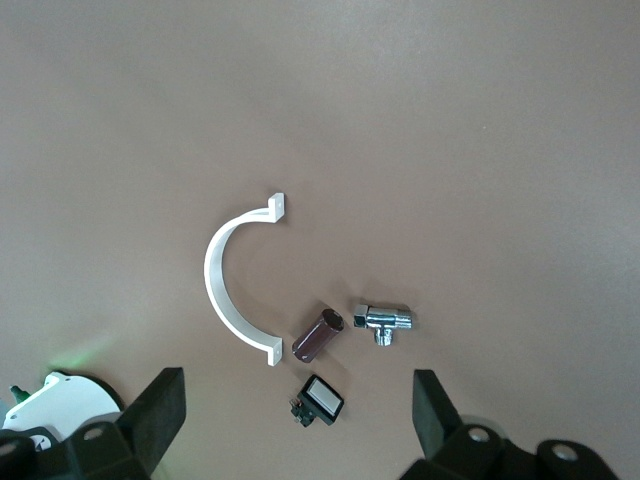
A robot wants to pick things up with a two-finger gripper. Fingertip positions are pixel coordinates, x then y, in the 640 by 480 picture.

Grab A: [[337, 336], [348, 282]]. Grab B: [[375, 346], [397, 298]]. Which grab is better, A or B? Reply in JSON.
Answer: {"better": "B", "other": "misses"}

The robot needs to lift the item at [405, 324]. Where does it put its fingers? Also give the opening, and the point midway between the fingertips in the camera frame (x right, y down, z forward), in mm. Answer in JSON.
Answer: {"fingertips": [[381, 348], [384, 298]], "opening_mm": 59, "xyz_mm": [63, 83, 406]}

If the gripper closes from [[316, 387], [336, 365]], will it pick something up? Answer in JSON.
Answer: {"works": false, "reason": "finger_hits_object"}

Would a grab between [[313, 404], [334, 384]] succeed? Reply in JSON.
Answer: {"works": true}

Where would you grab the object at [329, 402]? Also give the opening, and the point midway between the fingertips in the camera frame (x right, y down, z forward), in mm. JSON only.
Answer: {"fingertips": [[303, 376], [344, 413]], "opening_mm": 64, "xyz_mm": [1, 176, 453]}

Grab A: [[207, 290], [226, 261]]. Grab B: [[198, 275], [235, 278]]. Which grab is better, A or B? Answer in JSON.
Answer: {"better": "B", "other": "slips"}

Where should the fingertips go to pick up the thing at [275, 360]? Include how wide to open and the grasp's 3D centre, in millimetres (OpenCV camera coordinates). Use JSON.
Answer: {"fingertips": [[198, 275], [236, 279]], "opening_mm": 53, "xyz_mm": [-126, 40, 460]}

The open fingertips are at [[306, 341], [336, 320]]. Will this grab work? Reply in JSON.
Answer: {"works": false, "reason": "too_narrow"}

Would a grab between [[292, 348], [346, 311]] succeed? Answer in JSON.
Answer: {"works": true}

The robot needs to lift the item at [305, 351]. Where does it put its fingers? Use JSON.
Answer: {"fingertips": [[303, 317], [335, 347]]}

